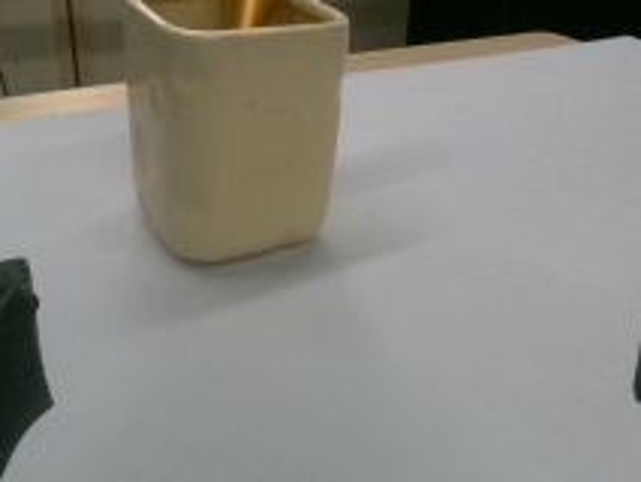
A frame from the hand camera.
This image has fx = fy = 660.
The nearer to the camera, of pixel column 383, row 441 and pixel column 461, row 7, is pixel column 383, row 441.
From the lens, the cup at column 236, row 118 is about 26.0 centimetres away.
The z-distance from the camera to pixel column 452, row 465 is 22.3 centimetres.
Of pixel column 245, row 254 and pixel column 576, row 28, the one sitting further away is pixel column 576, row 28.
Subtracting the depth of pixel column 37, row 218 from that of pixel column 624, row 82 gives 26.1 centimetres.
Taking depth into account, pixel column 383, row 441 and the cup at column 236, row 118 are 13.4 centimetres apart.
